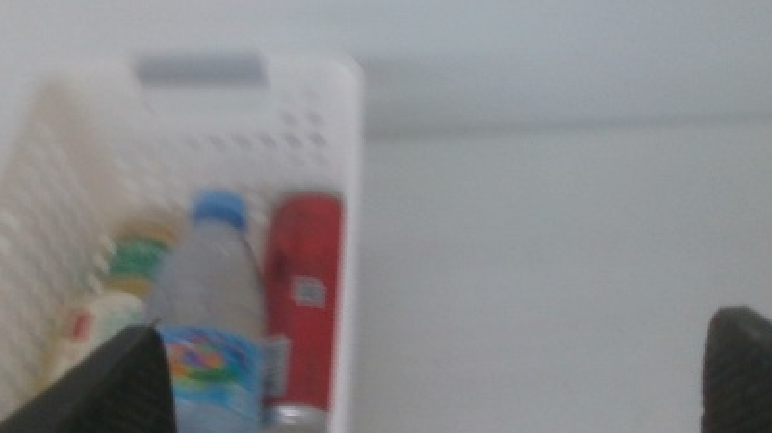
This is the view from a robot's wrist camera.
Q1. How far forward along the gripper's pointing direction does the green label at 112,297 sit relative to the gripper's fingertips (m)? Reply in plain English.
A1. Along the gripper's pointing direction, the green label at 112,297 lies ahead of the fingertips by 0.346 metres.

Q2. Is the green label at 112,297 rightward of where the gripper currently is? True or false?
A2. False

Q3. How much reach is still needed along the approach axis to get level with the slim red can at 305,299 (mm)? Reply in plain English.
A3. Moving straight along its axis, the tool tip reaches the level of the slim red can at 305,299 after 317 millimetres.

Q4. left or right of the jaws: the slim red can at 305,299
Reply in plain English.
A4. Compared with the jaws, the slim red can at 305,299 is off to the left.

